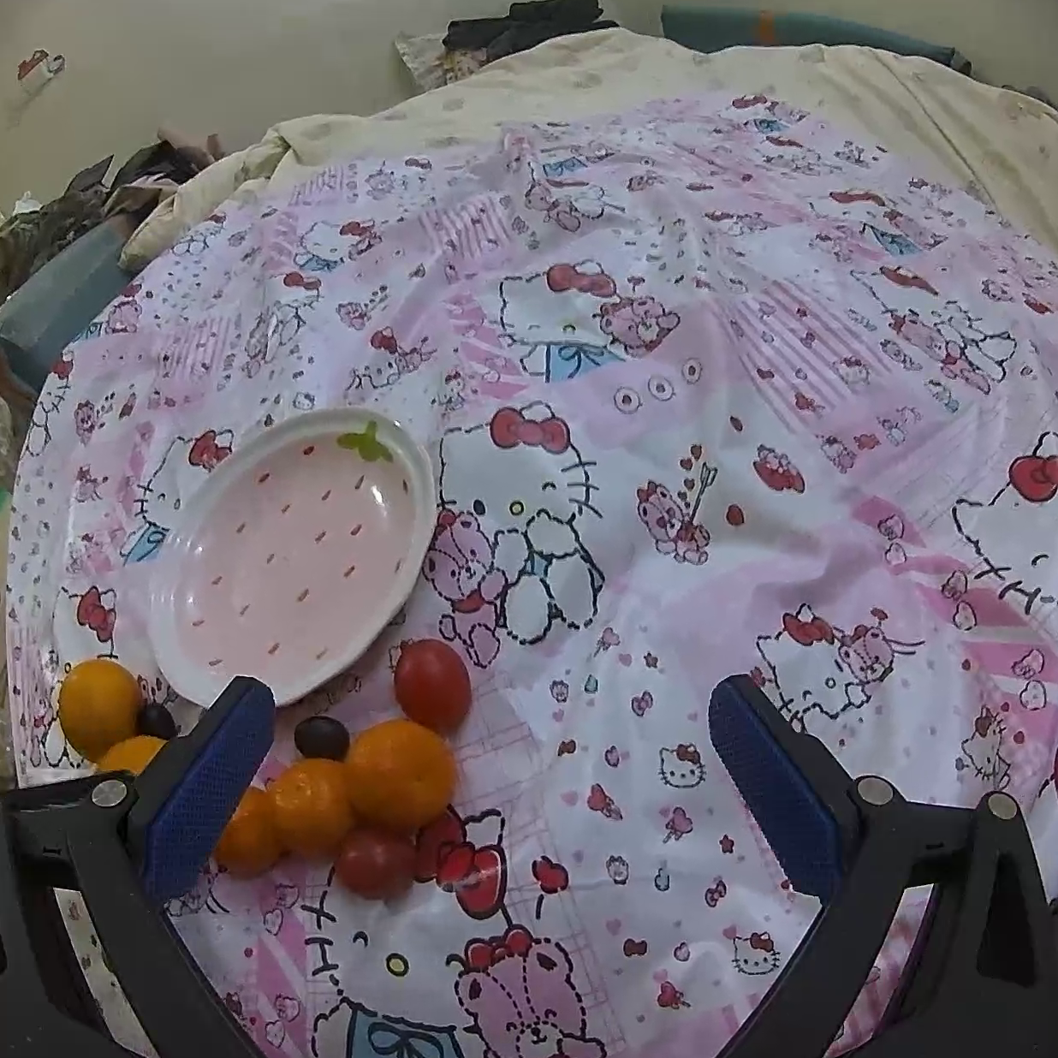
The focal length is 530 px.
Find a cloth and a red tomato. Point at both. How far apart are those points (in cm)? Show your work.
Cloth: pixel (863, 458), depth ~ 21.7 cm
Red tomato: pixel (430, 674), depth ~ 20.7 cm
Difference in the image plane ~ 23.3 cm
Depth difference = 21.7 - 20.7 = 1.0 cm
Distance = sqrt(difference in the image plane**2 + depth difference**2) = sqrt(23.3**2 + 1.0**2) = 23.3 cm
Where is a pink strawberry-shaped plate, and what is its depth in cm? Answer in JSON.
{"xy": [297, 550], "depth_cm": 29.9}
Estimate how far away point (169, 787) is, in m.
0.067
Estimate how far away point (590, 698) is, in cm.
19.5
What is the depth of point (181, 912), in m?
0.174
